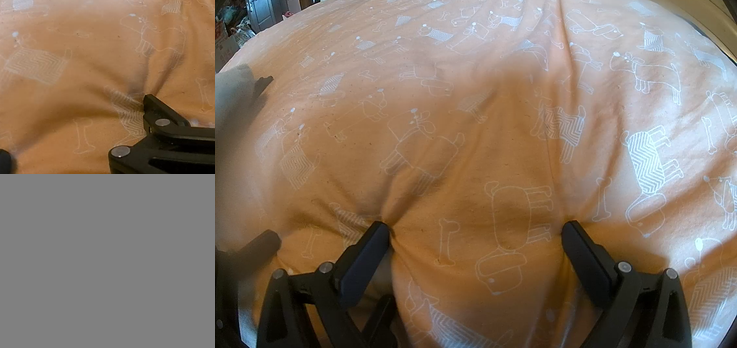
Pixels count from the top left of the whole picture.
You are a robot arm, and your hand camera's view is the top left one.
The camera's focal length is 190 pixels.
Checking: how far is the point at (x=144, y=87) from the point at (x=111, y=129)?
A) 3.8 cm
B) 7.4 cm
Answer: A
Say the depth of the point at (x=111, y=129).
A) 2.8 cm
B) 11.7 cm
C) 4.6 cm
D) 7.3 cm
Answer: B
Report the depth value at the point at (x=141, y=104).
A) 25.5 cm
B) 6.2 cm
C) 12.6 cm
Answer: C
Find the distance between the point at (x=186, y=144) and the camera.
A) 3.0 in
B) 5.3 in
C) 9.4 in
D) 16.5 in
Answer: A
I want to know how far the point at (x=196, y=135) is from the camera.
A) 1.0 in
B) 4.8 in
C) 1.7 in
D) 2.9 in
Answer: D
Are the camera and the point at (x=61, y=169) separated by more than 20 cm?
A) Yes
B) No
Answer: B
